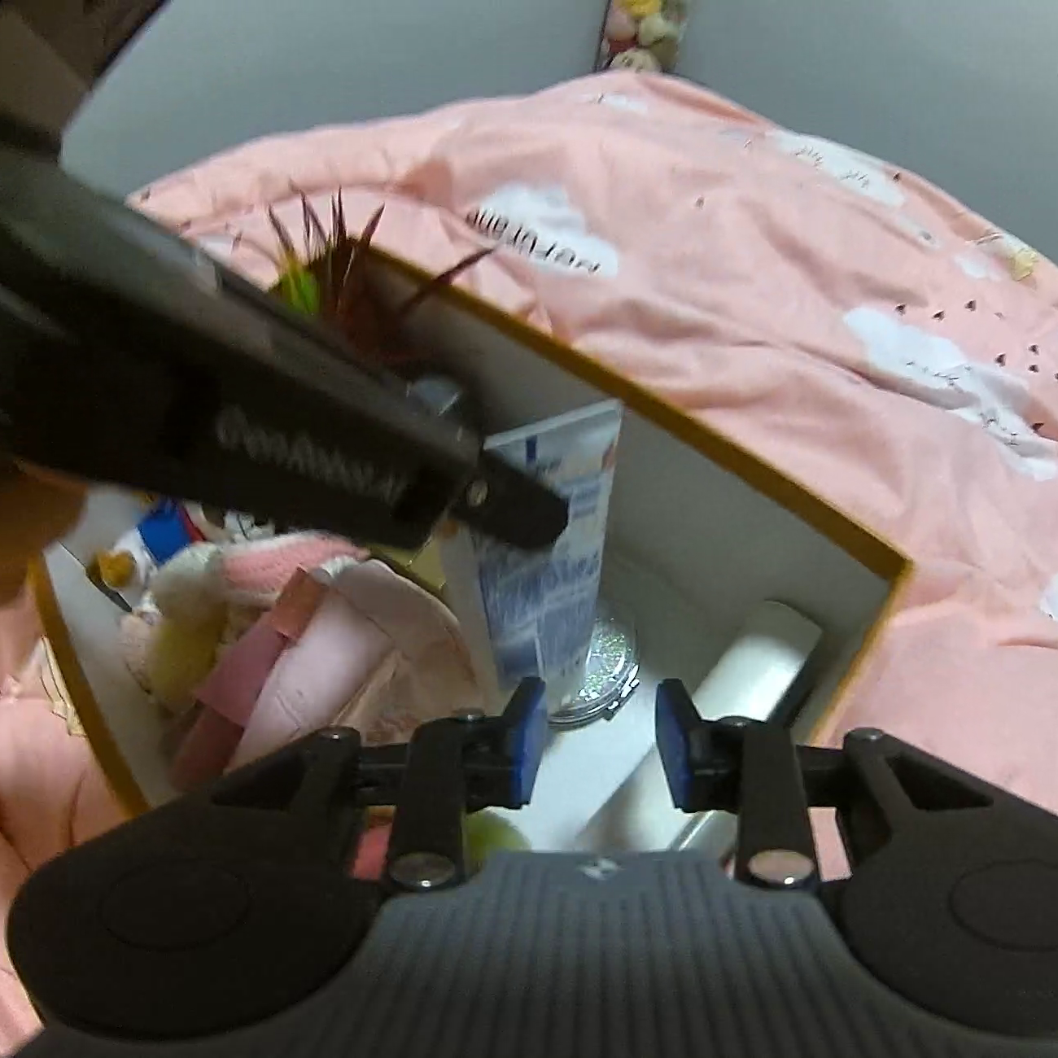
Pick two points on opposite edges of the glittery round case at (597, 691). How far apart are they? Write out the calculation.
Actual span: about 4.9 cm
Edges: (579, 729), (629, 629)
Span in the image = sqrt((629 - 579)^2 + (729 - 629)^2) = 112 px
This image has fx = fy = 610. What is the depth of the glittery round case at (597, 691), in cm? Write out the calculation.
Depth = focal length * actual span / span in the image = 610 * 4.9 / 112 = 26.7 cm
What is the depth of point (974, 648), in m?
0.271
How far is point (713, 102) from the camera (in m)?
0.852
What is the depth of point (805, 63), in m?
1.384
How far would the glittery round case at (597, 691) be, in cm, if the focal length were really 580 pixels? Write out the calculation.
Depth = focal length * actual span / span in the image = 580 * 4.9 / 112 = 25.4 cm
